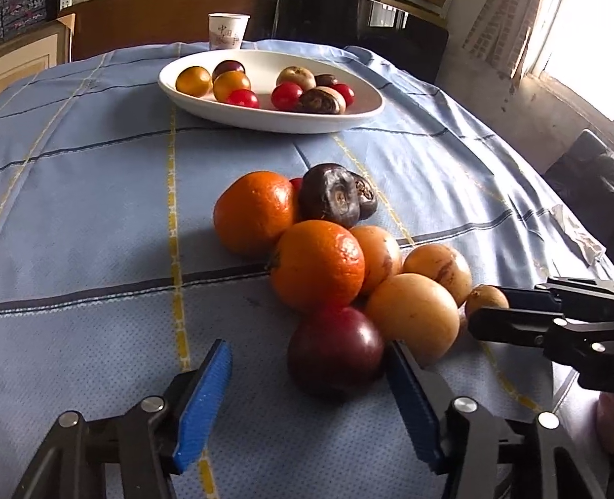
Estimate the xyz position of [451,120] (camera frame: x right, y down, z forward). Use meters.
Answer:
(0.241, -0.220, 0.438)

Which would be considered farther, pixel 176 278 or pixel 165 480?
pixel 176 278

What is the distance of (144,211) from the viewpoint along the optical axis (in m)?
0.177

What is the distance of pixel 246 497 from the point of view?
0.278 ft

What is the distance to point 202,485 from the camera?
8.5 cm

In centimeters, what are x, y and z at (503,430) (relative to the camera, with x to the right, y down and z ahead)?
(5.7, 5.1, 6.2)

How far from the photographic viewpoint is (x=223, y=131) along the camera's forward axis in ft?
0.847

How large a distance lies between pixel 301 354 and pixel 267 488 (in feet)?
0.187

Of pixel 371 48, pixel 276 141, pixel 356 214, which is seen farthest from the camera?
pixel 371 48

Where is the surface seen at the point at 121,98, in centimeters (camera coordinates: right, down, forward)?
(-22.4, -18.7, 28.5)

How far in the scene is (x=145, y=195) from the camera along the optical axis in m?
0.187

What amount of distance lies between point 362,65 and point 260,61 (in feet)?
0.861

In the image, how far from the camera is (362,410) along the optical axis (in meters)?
0.119

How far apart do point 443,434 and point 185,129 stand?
0.945 ft

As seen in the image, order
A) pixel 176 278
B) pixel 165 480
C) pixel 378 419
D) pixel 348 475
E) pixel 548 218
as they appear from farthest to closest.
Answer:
pixel 548 218 → pixel 176 278 → pixel 378 419 → pixel 348 475 → pixel 165 480

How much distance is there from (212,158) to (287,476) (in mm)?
218

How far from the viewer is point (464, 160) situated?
1.118 ft

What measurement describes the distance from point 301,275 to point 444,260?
0.267 feet

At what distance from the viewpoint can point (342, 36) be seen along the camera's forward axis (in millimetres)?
1150

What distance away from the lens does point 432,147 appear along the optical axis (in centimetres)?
34.6

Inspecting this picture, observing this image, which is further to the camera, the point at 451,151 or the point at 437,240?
the point at 451,151

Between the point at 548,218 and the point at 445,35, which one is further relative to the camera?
the point at 445,35

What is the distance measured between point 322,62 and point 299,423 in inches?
17.54
